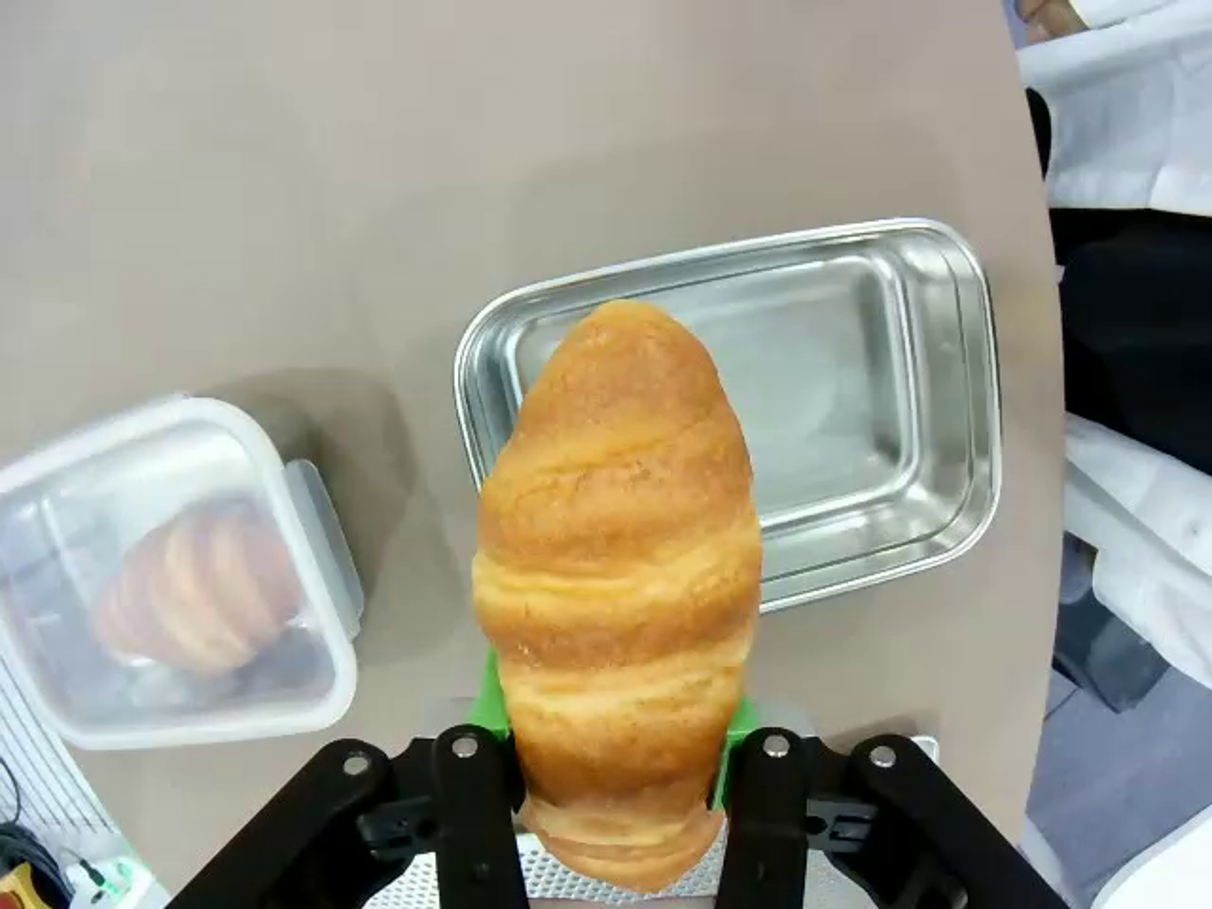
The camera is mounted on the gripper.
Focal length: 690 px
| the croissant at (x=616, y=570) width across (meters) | 0.047 |
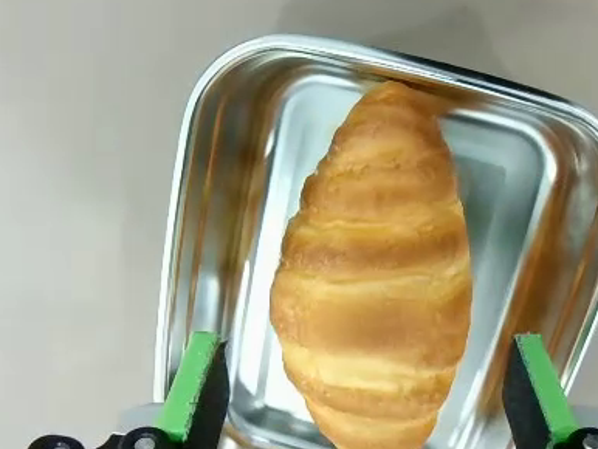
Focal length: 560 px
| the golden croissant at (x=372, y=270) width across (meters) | 0.064 |
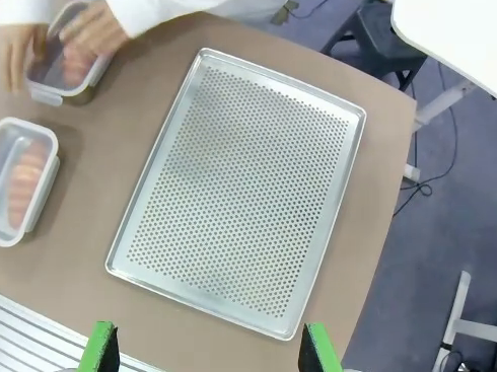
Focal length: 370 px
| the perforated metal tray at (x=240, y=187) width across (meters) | 0.311 |
